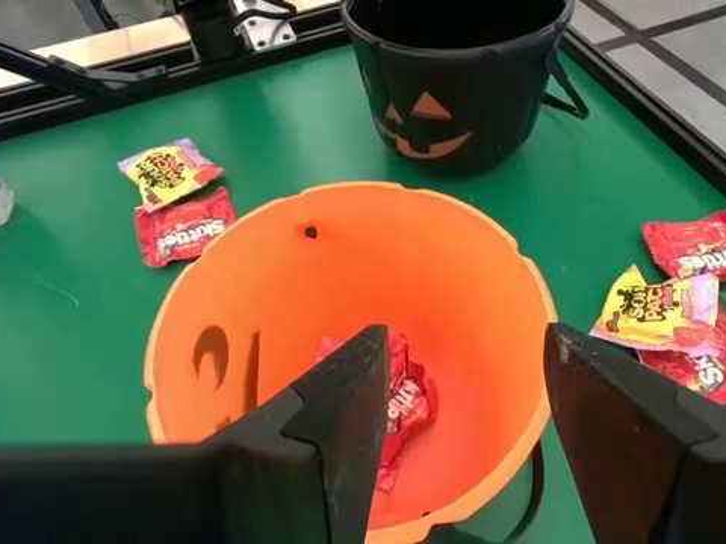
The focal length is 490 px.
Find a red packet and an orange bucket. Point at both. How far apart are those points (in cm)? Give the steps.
Red packet: pixel (179, 228), depth ≈ 42.2 cm
Orange bucket: pixel (350, 256), depth ≈ 29.0 cm
Difference in the image plane ≈ 16.8 cm
Depth difference = 42.2 − 29.0 = 13.2 cm
Straight-line distance = √(difference in the image plane² + depth difference²) = √(16.8² + 13.2²) = 21.4 cm
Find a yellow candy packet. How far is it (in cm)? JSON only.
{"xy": [168, 171], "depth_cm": 44.8}
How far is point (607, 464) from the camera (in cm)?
7.8
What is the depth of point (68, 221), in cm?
44.5
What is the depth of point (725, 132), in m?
1.699
